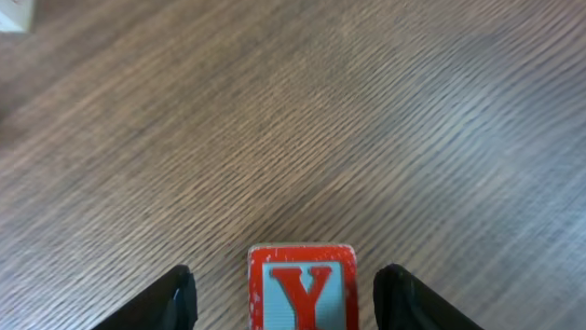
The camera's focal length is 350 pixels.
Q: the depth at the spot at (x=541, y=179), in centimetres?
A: It's 13.8 cm away.
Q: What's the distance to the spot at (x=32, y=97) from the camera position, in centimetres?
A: That's 13.8 cm.
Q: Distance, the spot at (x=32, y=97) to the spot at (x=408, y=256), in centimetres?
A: 15.9 cm
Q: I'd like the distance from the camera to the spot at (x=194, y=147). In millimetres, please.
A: The spot at (x=194, y=147) sits about 136 mm away.
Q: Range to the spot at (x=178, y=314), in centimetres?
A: Roughly 8.3 cm.
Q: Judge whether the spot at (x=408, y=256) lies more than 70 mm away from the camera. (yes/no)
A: Yes.
